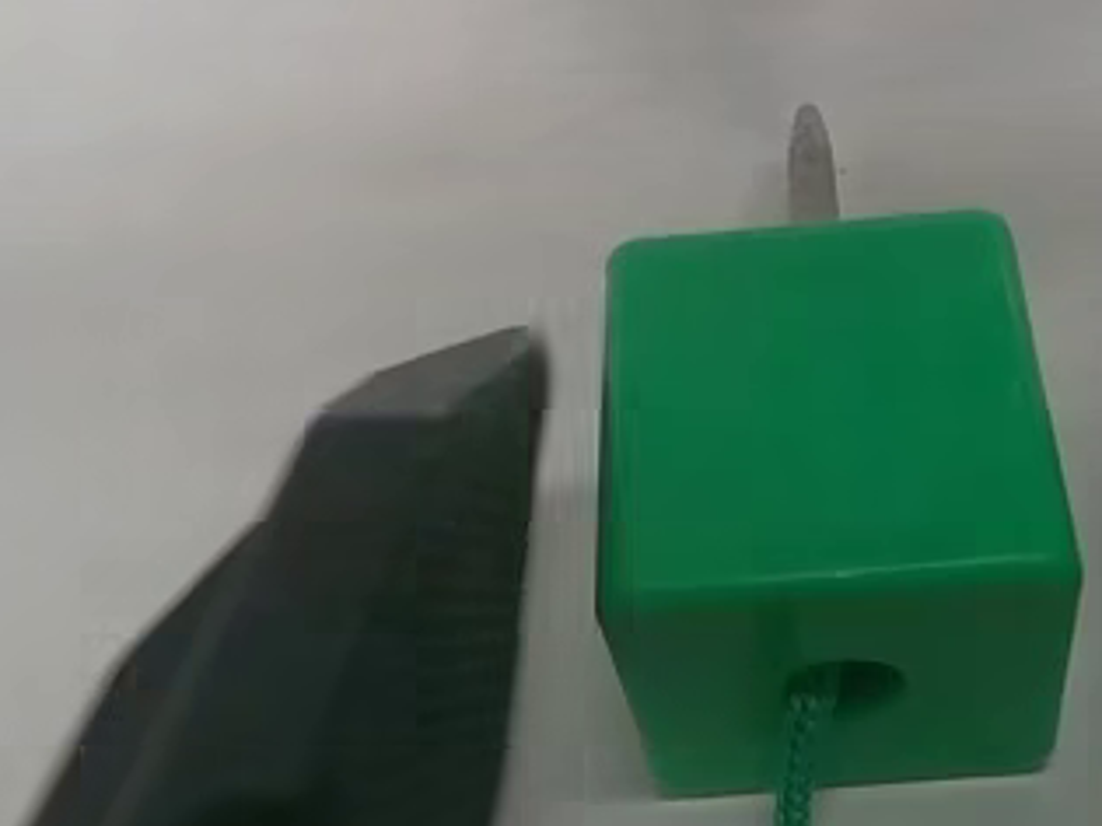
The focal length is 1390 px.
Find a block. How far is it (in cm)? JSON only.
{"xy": [834, 470], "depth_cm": 8.6}
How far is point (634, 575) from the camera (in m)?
0.082
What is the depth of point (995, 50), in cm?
15.1
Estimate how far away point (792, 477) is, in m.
0.087
